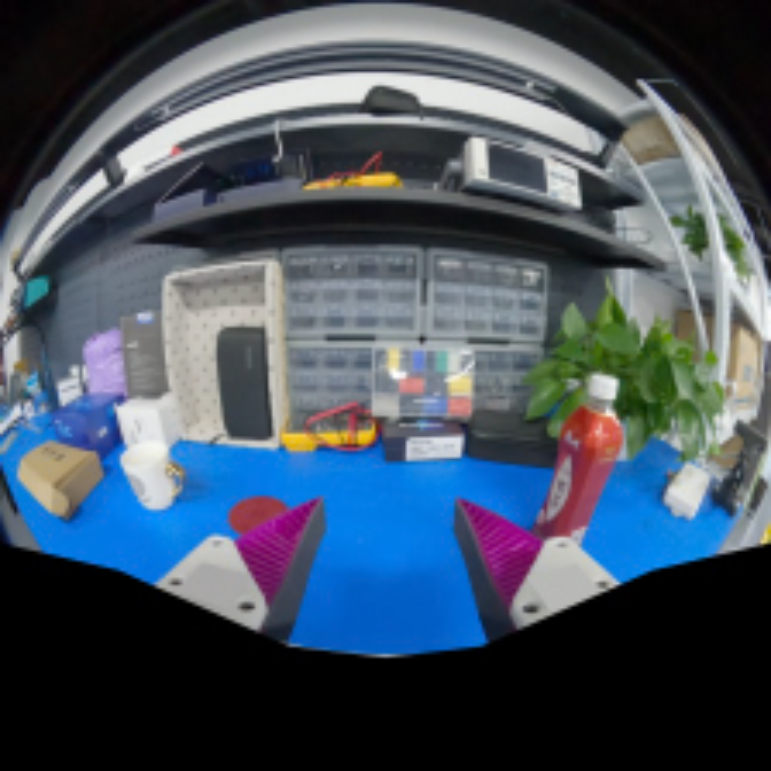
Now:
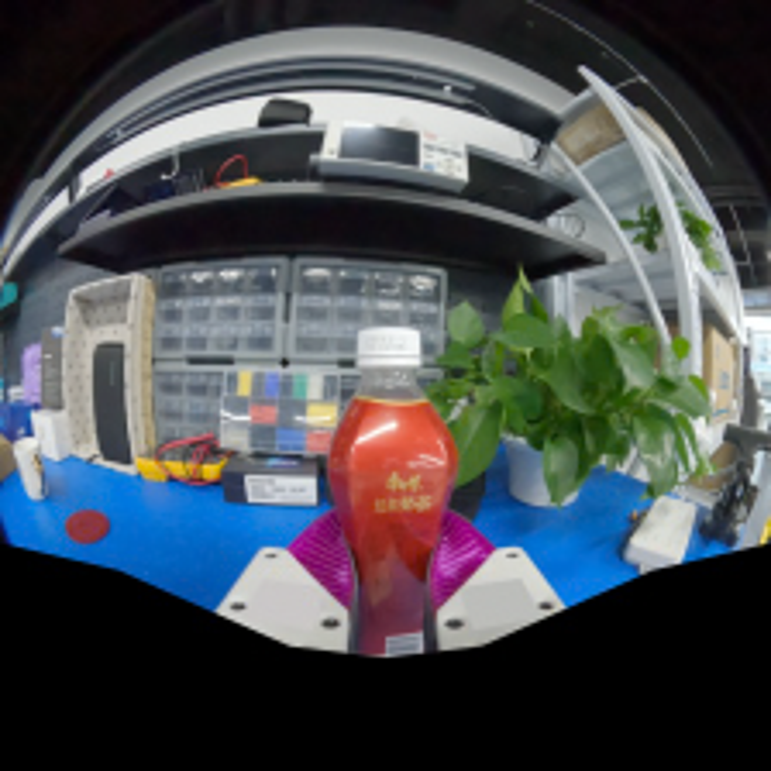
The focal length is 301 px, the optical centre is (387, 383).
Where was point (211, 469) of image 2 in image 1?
[366, 435]
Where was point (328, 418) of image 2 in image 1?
[465, 387]
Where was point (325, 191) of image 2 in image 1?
[469, 203]
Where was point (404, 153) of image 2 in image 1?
[536, 178]
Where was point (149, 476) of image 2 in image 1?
[296, 448]
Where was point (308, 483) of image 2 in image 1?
[456, 441]
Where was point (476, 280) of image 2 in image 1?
[559, 264]
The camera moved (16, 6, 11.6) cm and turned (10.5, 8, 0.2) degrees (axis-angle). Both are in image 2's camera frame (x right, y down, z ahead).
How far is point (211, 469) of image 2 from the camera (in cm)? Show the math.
Same point in image 1: (366, 435)
Lens distortion: too large to triangulate
Depth ≈ 39.6 cm
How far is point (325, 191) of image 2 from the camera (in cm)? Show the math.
Same point in image 1: (469, 203)
Lens distortion: too large to triangulate
Depth ≈ 34.6 cm
